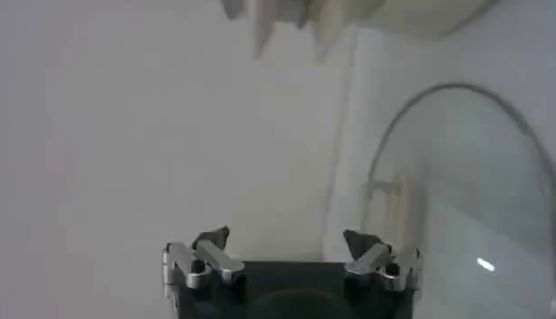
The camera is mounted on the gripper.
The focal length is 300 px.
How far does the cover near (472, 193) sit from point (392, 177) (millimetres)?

About 139 millimetres

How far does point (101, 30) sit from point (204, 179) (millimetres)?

About 351 millimetres

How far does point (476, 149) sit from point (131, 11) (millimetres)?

About 605 millimetres

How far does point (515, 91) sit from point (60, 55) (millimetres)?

About 702 millimetres

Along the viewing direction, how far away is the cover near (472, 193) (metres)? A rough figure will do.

About 0.25 metres

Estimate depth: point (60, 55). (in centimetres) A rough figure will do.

About 56 centimetres

